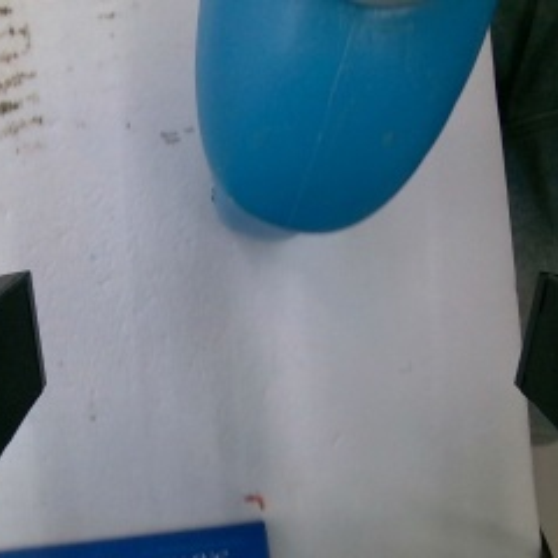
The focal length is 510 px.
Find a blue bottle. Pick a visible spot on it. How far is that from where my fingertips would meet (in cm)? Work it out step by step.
Where the fingertips would meet: pixel (278, 312), depth ≈ 11.4 cm
Blue bottle: pixel (331, 75), depth ≈ 8.1 cm
Forward = object depth - fingertip depth = 8.1 - 11.4 = -3.3 cm
Right of the fingertips ≈ 0.6 cm
Down from the fingertips ≈ -4.0 cm
Distance = √(forward² + right² + down²) = √((-3.3)² + 0.6² + (-4.0)²) = 5.2 cm
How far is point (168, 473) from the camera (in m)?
0.26
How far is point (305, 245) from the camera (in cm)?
25.1
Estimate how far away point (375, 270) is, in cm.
25.3
